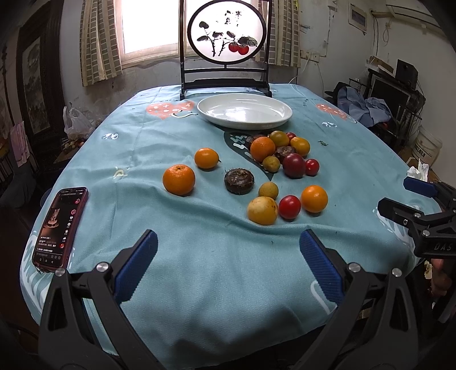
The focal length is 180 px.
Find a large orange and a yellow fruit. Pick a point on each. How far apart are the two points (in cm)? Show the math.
Large orange: at (178, 179), depth ≈ 22.4 cm
Yellow fruit: at (262, 210), depth ≈ 19.1 cm
Gap in the image plane ≈ 10.9 cm
Depth gap = 22.4 - 19.1 = 3.3 cm
Distance = sqrt(gap in the image plane^2 + depth gap^2) = sqrt(10.9^2 + 3.3^2) = 11.4 cm
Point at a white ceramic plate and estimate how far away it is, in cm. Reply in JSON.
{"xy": [239, 111], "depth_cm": 47.8}
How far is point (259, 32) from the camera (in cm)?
48.6
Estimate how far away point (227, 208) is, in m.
0.227
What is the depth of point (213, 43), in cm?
52.8
